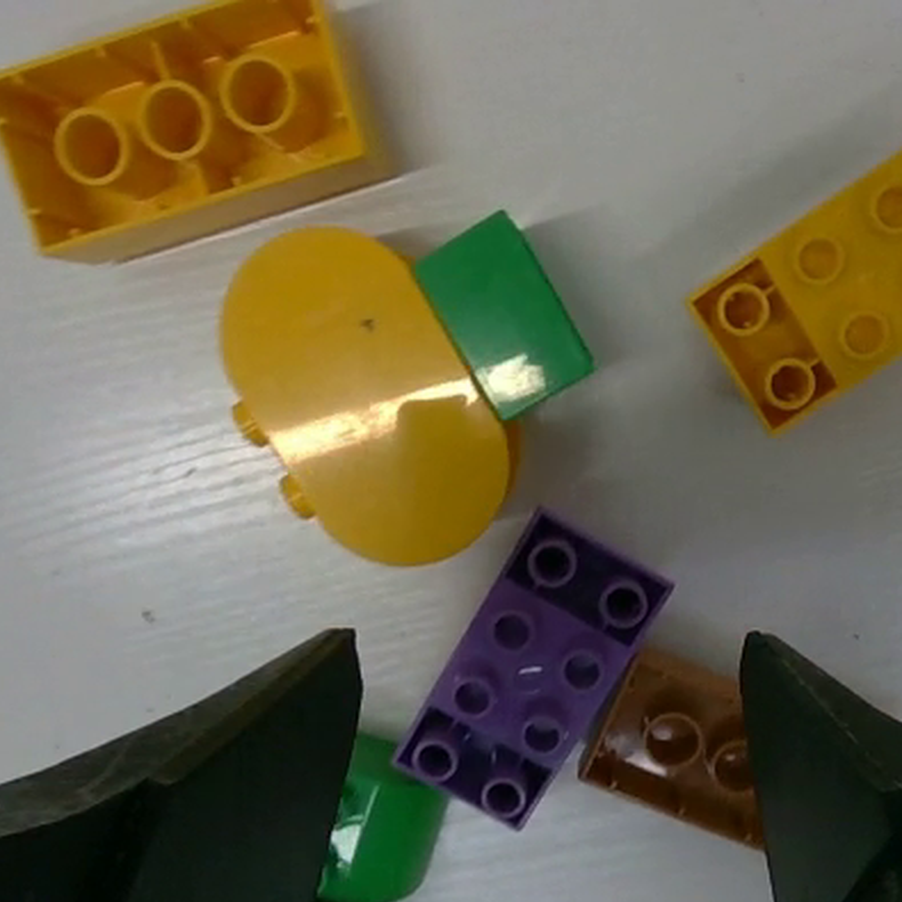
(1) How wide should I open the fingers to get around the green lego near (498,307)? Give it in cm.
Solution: approx. 2.0 centimetres
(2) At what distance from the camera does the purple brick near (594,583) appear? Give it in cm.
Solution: approx. 17.9 centimetres
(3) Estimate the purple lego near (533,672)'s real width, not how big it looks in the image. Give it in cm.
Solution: approx. 3.1 centimetres
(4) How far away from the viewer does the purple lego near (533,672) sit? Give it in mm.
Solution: approx. 179 millimetres
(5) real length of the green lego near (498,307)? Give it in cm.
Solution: approx. 3.1 centimetres
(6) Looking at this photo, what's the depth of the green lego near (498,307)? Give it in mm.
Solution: approx. 155 millimetres
